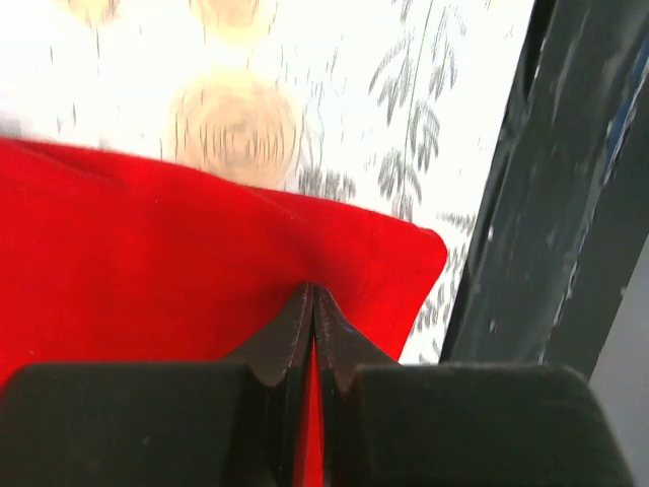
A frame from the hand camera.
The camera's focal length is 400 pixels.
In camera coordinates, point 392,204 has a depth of 156 mm.
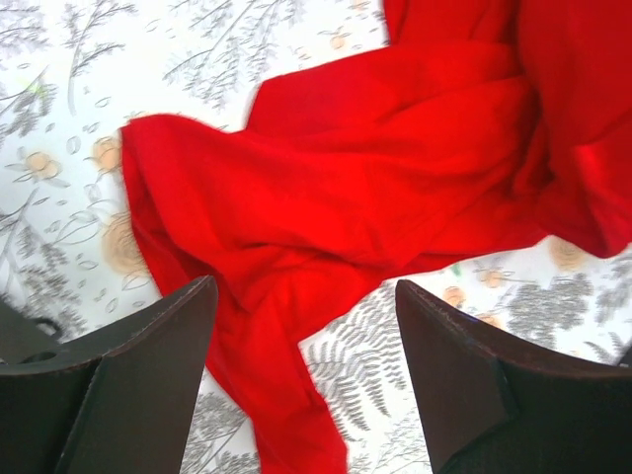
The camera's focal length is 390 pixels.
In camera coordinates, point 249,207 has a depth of 218 mm.
